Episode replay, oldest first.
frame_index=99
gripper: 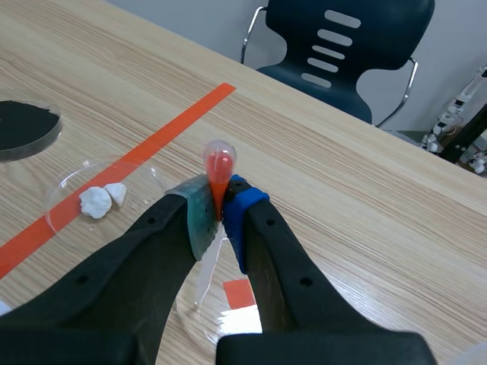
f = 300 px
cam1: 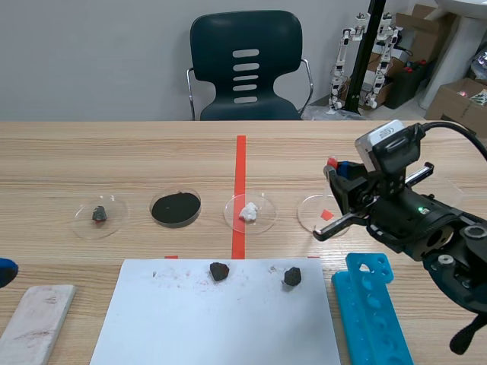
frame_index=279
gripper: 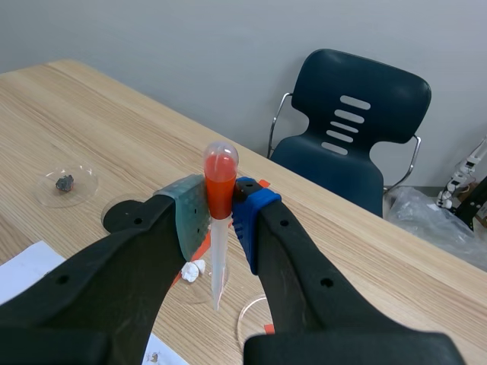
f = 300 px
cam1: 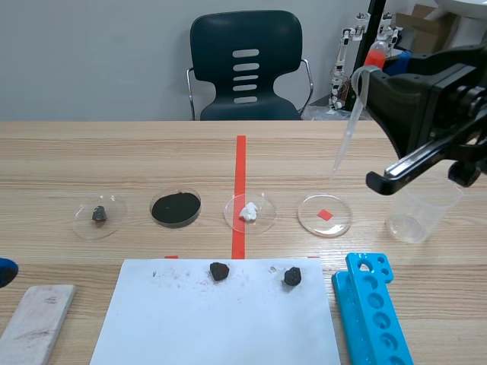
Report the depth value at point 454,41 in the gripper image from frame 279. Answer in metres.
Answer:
about 1.06 m
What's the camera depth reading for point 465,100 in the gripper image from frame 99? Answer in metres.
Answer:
about 1.32 m
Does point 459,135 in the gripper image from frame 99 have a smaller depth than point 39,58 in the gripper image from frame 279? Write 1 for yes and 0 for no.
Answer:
0
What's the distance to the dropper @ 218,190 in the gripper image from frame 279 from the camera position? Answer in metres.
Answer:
about 0.10 m
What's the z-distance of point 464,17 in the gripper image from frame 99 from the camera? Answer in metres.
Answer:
about 1.11 m
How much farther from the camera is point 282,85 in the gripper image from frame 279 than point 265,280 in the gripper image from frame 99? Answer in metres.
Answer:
1.08 m
